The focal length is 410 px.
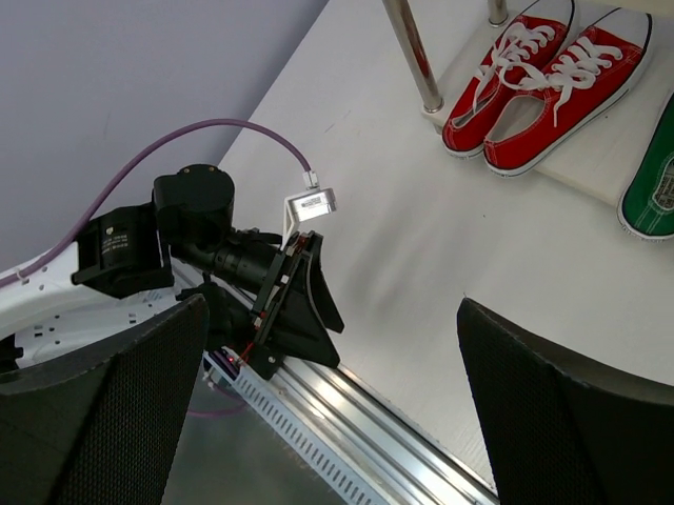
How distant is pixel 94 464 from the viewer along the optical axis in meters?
0.078

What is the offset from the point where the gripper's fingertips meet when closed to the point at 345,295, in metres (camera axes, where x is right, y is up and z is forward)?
(0.014, -0.050, 0.500)

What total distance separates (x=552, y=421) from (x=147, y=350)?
9.0 cm

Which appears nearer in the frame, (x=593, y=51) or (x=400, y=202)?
(x=593, y=51)

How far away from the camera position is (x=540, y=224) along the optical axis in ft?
1.823

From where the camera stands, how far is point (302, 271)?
39.8cm

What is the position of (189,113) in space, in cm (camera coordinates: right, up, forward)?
(-29.2, 27.1, 80.0)

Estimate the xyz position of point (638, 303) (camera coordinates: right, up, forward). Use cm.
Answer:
(35.6, -6.1, 48.4)

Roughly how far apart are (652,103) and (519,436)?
55.2 cm

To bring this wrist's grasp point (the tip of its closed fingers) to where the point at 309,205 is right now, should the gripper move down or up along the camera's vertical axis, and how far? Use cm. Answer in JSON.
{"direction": "up", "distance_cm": 6.4}

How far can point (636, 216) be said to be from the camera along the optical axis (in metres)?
0.421

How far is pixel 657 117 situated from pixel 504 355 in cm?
52.8

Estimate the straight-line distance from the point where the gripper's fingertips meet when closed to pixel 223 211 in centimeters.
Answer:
24.7

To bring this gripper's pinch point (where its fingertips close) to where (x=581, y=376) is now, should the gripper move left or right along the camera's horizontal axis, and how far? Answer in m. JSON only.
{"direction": "right", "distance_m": 0.048}

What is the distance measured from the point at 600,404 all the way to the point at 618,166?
51.8 cm

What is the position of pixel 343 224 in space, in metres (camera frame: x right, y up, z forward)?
(0.009, 0.046, 0.688)

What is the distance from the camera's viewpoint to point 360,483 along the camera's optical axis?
1.830 ft

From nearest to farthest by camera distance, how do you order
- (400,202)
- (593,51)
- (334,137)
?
(593,51) < (400,202) < (334,137)

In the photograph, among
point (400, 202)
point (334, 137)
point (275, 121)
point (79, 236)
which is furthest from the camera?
point (275, 121)

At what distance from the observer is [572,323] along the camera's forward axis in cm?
50.6

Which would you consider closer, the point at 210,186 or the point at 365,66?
the point at 210,186

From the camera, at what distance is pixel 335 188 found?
716 mm

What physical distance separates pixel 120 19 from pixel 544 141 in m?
0.652

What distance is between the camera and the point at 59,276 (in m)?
0.387

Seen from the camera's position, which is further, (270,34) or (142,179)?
(270,34)

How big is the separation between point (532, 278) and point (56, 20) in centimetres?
75.5

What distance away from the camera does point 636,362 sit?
46.9 cm
